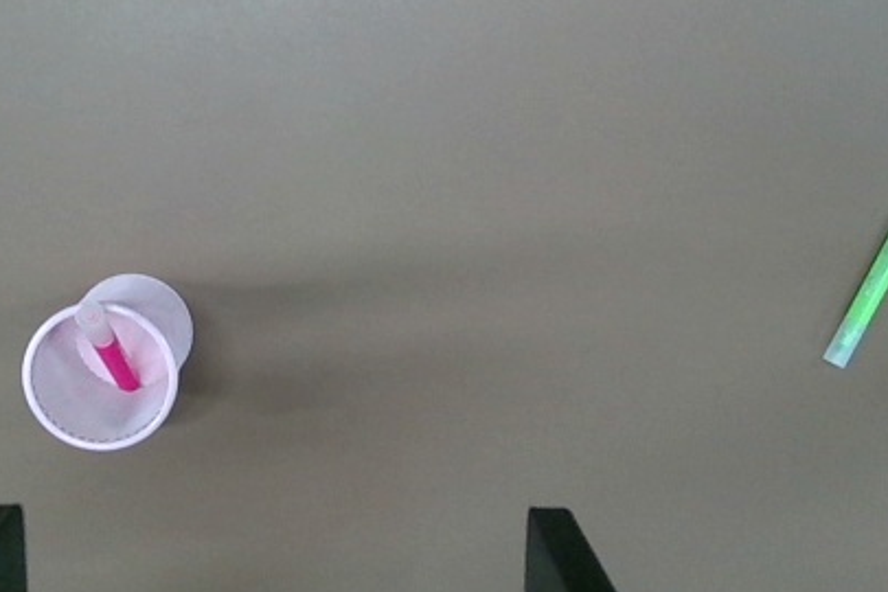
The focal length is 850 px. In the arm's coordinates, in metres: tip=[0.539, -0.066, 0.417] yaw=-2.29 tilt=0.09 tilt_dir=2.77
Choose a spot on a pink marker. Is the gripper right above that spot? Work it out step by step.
Pink marker: pixel (90, 319)
Going straight down, the gripper lands at: (300, 188)
Gap right in the image ~ -0.120 m
Gap up in the image ~ -0.056 m
Image right, in the arm's axes = (cos(yaw), sin(yaw)) = (cos(-2.29), sin(-2.29)) = (-0.659, -0.752)
Image up, in the arm's axes = (-sin(yaw), cos(yaw)) = (0.752, -0.659)
Move = gap right * image right + gap up * image up = -0.120 * (-0.659, -0.752) + (-0.056) * (0.752, -0.659) = (0.037, 0.127) m
Target = tip + move = (0.539, -0.066) + (0.037, 0.127) = (0.576, 0.061) m
Distance to move = sqrt(0.037**2 + 0.127**2) = 0.132 m
Lined up (within 0.02 m)? 0.132 >= 0.02, so no
